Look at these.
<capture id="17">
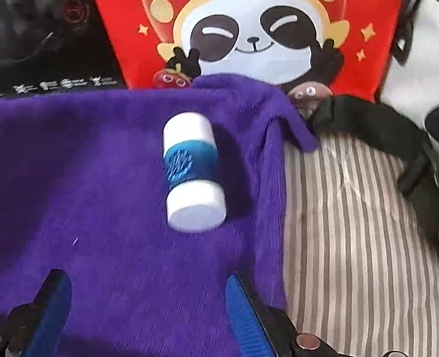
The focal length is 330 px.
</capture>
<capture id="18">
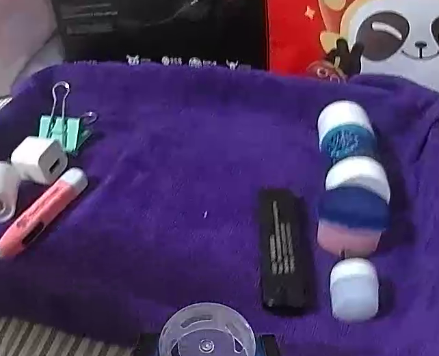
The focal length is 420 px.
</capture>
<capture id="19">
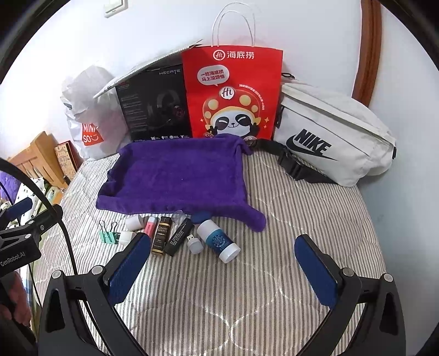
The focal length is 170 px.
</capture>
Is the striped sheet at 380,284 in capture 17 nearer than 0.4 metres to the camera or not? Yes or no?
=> yes
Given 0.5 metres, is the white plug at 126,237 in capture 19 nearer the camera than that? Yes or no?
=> yes
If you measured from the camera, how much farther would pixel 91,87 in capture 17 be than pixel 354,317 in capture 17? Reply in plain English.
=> Around 0.12 metres deeper.
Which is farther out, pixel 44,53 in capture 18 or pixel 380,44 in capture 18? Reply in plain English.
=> The farther one is pixel 44,53 in capture 18.
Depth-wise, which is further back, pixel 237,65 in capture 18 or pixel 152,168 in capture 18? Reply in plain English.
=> Pixel 237,65 in capture 18 is farther.
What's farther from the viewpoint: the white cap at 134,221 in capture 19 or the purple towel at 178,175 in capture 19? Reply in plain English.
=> It would be the purple towel.
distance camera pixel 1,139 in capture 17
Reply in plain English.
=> Somewhere near 0.27 metres.
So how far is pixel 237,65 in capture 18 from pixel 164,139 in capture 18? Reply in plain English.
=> Straight line: 0.10 metres.
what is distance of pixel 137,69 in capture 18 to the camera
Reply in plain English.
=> Its depth is about 0.34 metres.
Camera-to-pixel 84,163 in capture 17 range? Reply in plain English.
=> I'd estimate 0.25 metres.
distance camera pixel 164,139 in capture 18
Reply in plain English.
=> Pixel 164,139 in capture 18 sits about 0.31 metres away.
